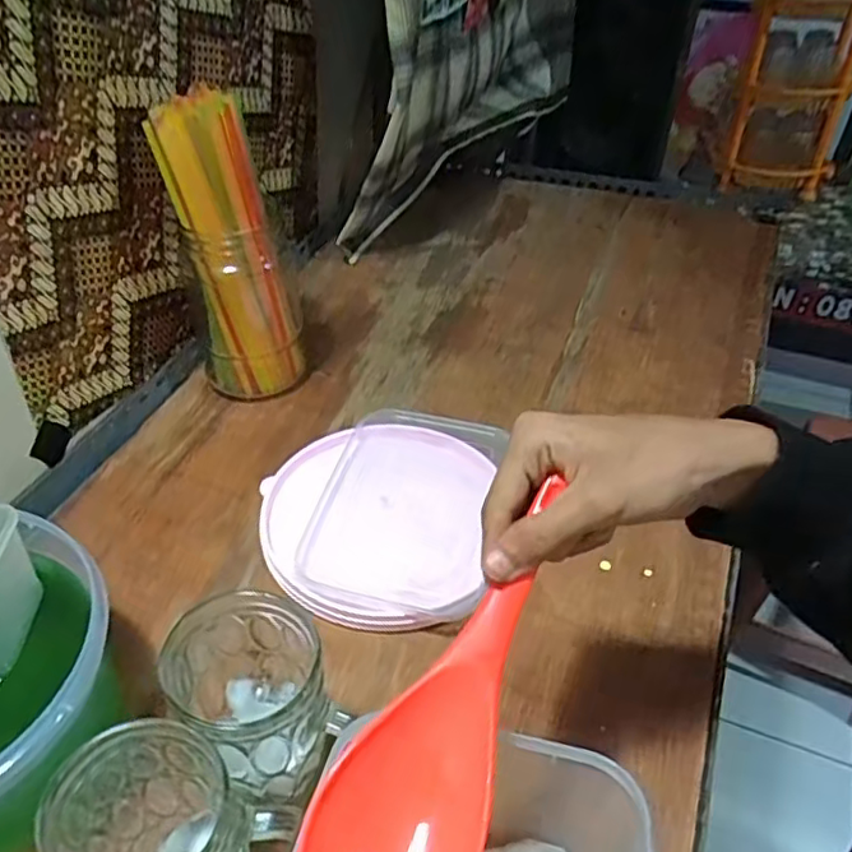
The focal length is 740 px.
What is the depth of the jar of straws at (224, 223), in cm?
62.7
